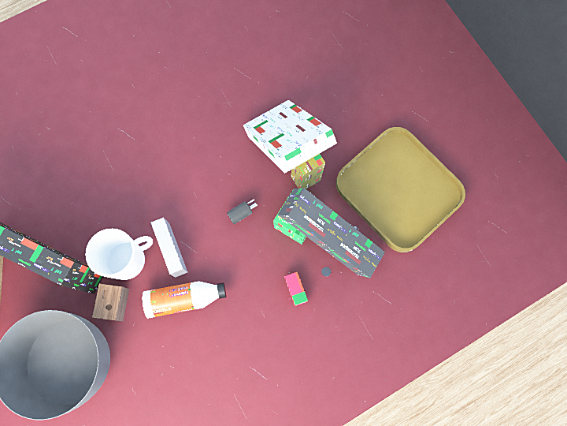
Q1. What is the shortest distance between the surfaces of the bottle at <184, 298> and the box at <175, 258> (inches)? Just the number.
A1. 0.8

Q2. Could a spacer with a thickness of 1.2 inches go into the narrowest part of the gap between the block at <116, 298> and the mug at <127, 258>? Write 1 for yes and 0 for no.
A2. 0

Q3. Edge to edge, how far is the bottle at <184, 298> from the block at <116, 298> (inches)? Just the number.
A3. 1.5

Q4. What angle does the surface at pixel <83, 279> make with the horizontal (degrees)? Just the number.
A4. 90

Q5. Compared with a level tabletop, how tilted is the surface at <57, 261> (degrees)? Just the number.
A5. 0

